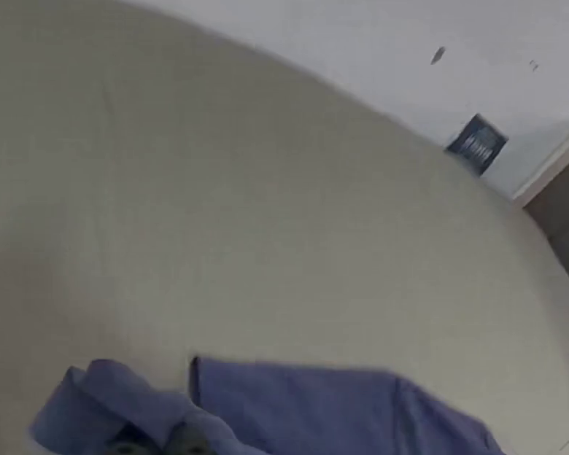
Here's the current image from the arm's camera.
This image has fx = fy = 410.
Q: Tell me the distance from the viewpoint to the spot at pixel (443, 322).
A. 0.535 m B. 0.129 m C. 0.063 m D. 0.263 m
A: A. 0.535 m
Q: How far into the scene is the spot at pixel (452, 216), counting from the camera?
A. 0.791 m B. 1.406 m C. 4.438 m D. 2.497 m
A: A. 0.791 m
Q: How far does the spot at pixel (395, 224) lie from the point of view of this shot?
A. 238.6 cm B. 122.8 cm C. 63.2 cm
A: C. 63.2 cm
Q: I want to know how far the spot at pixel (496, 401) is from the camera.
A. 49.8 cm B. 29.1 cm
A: A. 49.8 cm
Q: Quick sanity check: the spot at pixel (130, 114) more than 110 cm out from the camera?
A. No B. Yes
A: A. No
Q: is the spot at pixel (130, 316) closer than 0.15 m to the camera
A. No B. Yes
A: A. No
